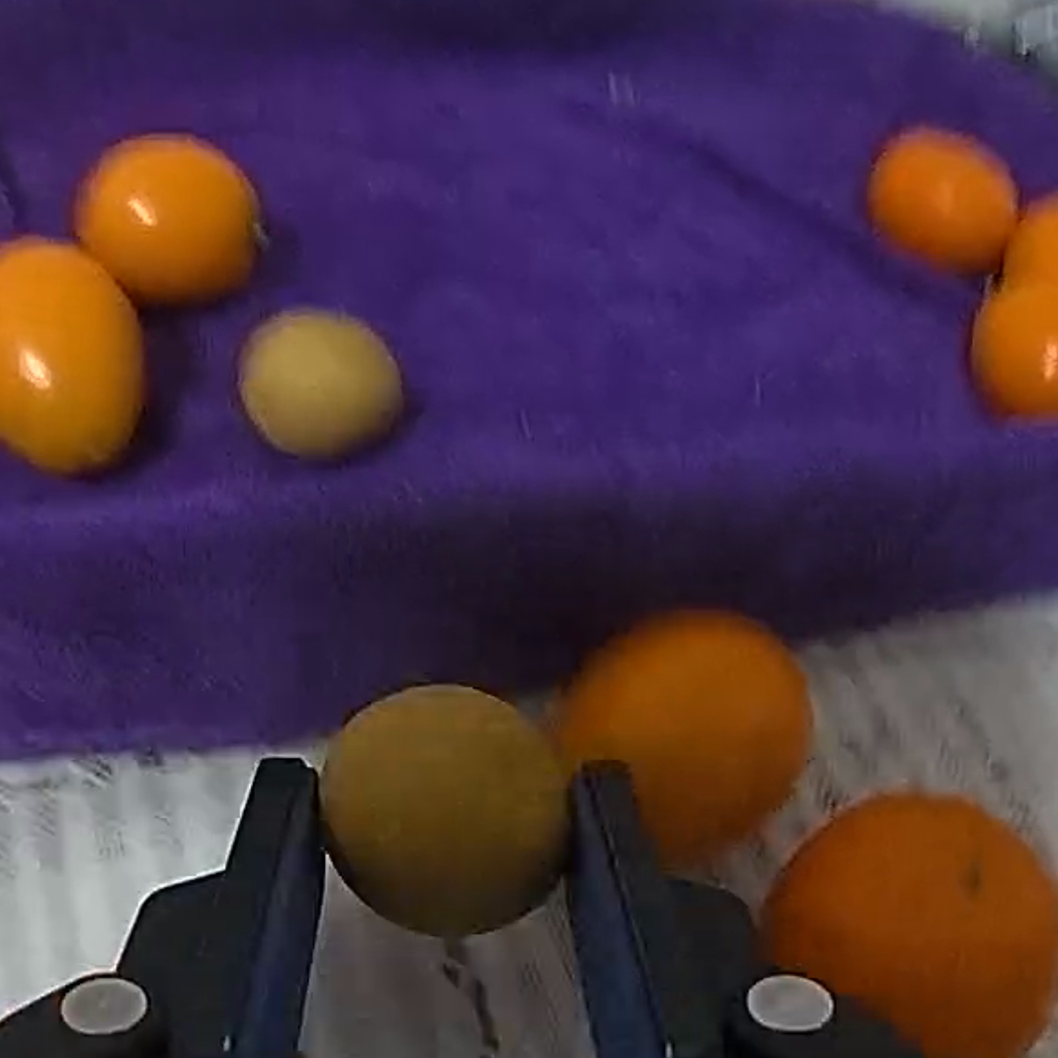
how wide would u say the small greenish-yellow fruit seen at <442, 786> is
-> 2.5 cm
